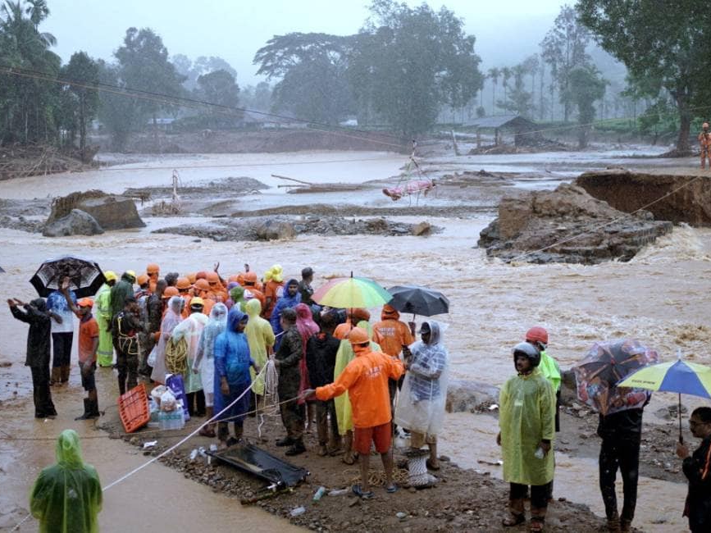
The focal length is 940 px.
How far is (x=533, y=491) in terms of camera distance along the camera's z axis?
20.0ft

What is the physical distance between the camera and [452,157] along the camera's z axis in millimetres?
63379

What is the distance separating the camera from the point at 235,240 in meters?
26.1

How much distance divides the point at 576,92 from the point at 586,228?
52.9m

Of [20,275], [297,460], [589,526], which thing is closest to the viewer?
[589,526]

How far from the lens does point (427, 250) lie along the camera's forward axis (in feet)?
77.6

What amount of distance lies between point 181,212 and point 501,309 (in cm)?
2057

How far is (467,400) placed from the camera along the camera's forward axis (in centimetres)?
978

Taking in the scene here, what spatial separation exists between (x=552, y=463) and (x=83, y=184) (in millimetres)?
46147

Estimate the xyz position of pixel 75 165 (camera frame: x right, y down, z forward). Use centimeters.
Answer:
(-1690, -611, 5702)

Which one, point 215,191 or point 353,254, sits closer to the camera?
point 353,254

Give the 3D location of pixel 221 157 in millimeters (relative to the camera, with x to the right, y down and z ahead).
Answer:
(-10609, -8629, 74859)

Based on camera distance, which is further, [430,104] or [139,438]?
[430,104]

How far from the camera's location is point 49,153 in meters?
55.7

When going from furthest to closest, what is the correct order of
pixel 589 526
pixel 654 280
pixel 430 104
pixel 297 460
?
pixel 430 104
pixel 654 280
pixel 297 460
pixel 589 526

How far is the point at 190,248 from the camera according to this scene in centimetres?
2489

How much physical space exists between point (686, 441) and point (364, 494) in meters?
3.40

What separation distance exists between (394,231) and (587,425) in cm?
1824

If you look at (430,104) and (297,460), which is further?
(430,104)

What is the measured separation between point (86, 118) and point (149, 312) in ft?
176

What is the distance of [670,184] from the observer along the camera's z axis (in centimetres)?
2404

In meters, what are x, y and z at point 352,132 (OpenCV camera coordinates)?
(-0.26, -10.85, 76.08)

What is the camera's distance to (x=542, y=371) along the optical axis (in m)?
6.52
